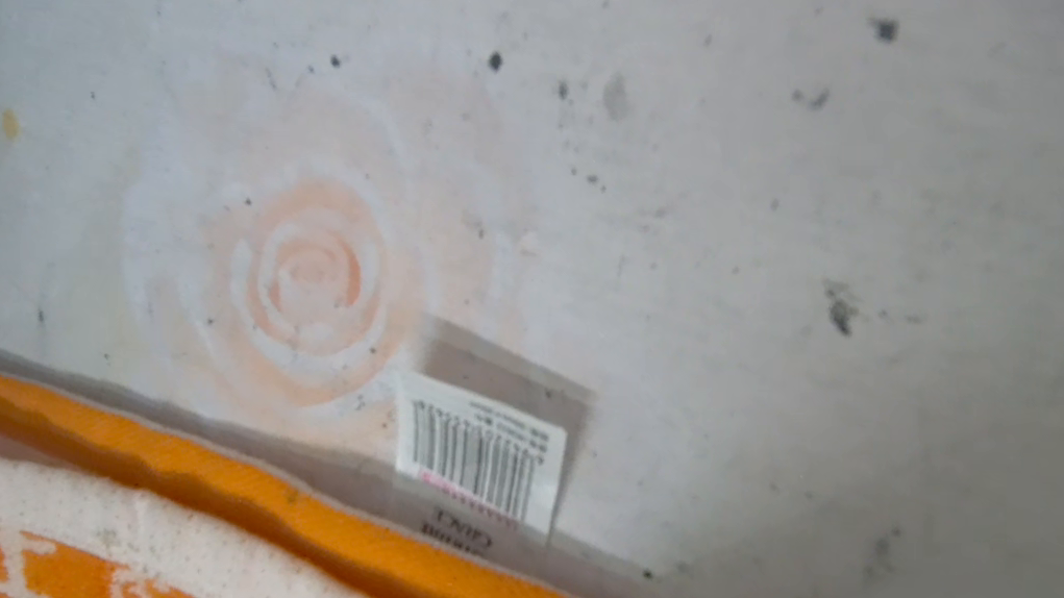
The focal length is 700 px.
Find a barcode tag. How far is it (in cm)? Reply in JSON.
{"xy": [479, 448], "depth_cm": 11.4}
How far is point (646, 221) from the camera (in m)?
0.096
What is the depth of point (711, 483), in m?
0.099
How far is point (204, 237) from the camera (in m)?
0.132
